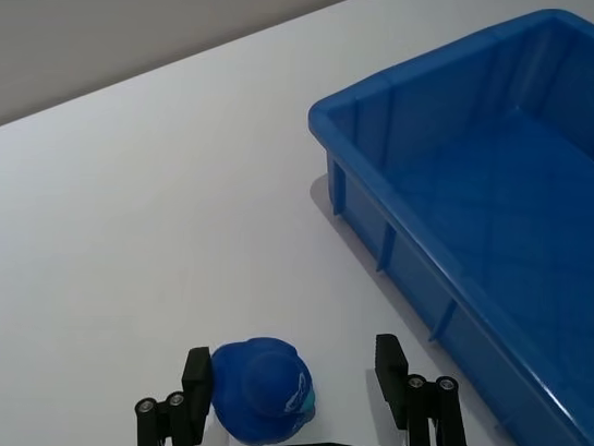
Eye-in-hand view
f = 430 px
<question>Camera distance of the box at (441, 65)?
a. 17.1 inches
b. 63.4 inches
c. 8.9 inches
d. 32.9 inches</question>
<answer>c</answer>
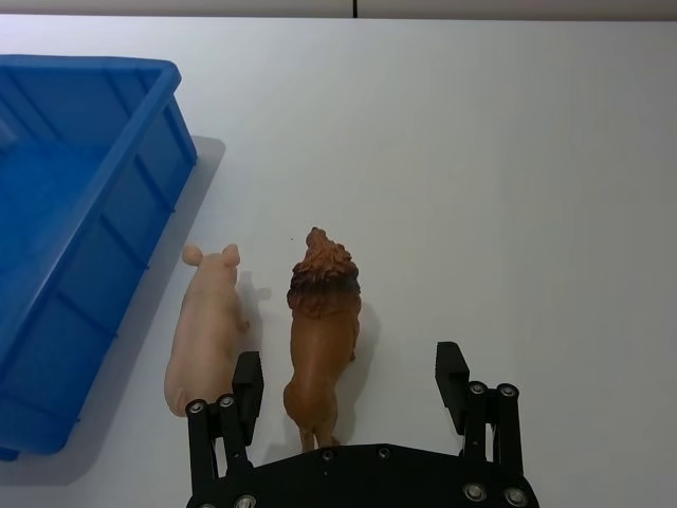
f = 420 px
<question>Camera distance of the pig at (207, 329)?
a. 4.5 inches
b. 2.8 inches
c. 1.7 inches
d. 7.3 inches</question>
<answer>d</answer>
